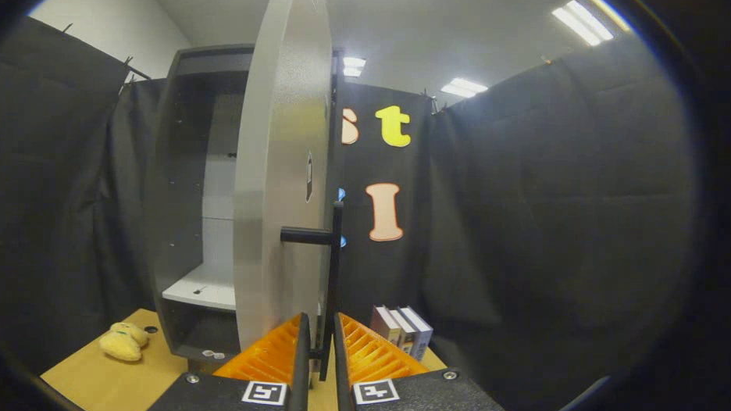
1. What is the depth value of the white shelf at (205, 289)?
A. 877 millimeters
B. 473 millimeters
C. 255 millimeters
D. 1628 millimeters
B
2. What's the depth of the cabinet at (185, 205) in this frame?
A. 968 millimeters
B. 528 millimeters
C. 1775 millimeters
B
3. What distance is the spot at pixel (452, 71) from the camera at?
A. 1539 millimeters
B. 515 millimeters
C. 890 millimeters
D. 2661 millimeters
D
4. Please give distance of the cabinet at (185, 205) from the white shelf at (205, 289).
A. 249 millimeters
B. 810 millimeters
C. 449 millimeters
A
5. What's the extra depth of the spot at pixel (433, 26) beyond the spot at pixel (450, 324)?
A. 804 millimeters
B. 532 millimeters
A
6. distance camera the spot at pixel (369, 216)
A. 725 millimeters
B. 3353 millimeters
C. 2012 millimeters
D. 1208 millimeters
D
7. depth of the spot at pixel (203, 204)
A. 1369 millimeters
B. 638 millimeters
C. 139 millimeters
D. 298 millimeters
B
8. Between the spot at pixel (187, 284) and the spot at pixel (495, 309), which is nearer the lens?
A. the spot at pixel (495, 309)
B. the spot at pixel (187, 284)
B
